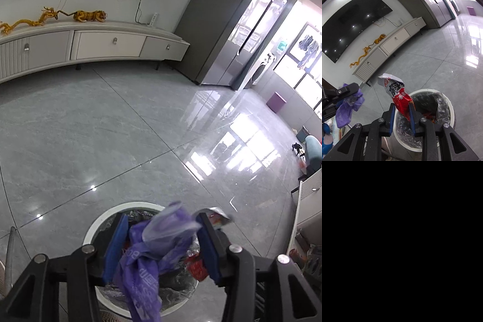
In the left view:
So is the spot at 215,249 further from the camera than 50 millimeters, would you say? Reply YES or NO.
YES.

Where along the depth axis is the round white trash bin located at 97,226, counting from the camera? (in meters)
0.29 meters.

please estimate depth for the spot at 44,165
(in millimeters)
575 millimeters.

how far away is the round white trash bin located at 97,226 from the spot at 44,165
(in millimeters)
468 millimeters.

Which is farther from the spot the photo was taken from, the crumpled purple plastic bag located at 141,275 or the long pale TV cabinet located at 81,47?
The long pale TV cabinet.

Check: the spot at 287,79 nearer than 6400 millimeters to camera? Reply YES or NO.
YES.

